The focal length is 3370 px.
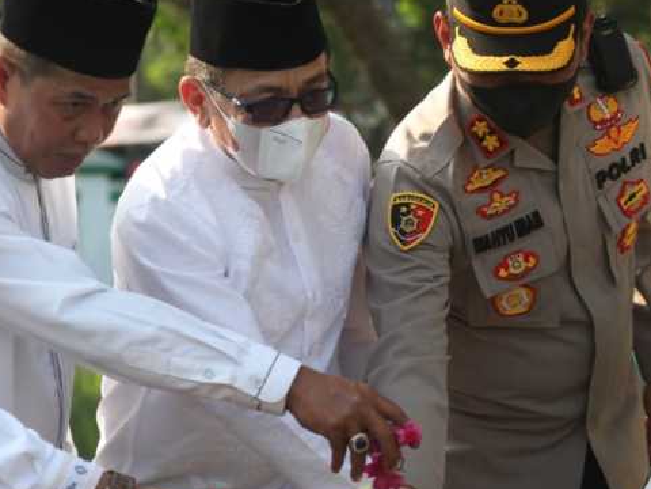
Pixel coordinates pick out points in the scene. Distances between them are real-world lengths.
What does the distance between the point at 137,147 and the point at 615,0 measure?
22097mm

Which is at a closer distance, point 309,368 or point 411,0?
point 309,368

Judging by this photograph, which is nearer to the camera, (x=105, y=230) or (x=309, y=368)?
(x=309, y=368)

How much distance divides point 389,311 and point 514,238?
434mm

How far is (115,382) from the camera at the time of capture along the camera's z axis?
736 centimetres

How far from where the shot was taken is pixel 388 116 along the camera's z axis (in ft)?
52.6

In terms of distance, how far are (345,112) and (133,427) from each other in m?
18.7

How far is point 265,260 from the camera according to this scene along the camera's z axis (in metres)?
7.07

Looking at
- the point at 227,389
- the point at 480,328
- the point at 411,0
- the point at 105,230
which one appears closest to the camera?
the point at 227,389

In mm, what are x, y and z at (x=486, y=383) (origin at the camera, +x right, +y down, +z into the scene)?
(363, 314, 7608)

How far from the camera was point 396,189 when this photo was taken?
7307 millimetres

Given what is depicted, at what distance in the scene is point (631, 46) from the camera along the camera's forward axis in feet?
25.5

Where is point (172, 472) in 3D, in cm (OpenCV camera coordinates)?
(-32, 48, 716)

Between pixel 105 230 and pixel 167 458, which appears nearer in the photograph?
pixel 167 458

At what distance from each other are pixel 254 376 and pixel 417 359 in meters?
0.76

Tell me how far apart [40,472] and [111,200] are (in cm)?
5665

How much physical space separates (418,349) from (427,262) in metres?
0.21

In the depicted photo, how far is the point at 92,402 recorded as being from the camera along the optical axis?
30245mm

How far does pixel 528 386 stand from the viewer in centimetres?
757

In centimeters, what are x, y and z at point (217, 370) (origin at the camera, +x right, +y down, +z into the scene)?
(-21, 24, 643)

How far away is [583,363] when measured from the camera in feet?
24.9

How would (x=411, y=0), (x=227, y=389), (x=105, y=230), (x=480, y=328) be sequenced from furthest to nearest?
(x=105, y=230)
(x=411, y=0)
(x=480, y=328)
(x=227, y=389)

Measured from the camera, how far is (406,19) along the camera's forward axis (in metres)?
25.7
